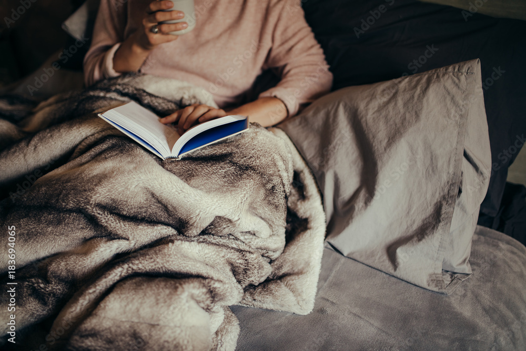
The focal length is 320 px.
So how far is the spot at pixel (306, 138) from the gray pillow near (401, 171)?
about 8.9 inches

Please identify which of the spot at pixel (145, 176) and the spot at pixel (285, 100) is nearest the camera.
the spot at pixel (145, 176)

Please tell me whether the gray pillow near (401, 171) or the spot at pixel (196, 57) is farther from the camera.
the spot at pixel (196, 57)

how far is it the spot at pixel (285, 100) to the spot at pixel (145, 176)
about 18.3 inches

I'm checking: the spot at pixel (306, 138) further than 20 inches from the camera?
yes

